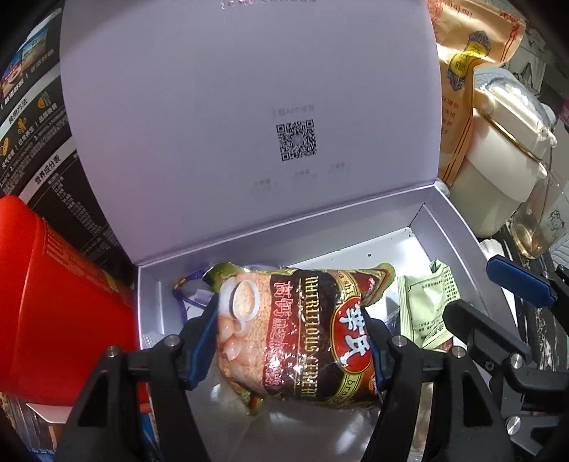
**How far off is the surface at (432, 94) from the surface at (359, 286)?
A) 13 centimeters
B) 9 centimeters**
A

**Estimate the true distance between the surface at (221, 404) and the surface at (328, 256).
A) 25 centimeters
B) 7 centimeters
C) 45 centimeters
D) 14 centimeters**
D

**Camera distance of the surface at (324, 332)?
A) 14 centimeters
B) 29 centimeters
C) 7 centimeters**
C

